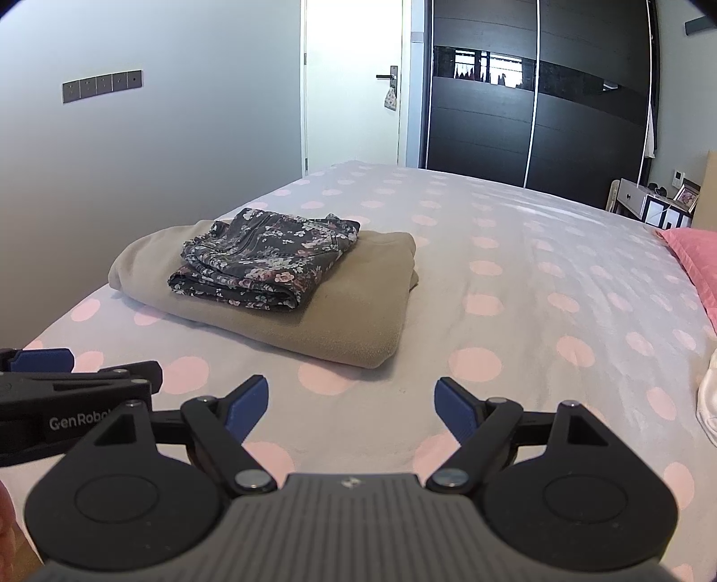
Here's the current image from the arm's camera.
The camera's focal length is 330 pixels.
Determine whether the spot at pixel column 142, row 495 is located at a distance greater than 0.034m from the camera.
yes
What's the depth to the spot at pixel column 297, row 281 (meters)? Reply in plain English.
About 0.377m.
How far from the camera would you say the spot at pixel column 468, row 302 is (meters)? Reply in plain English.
It's 0.527m away.
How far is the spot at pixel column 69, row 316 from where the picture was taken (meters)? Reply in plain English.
It's 0.466m away.
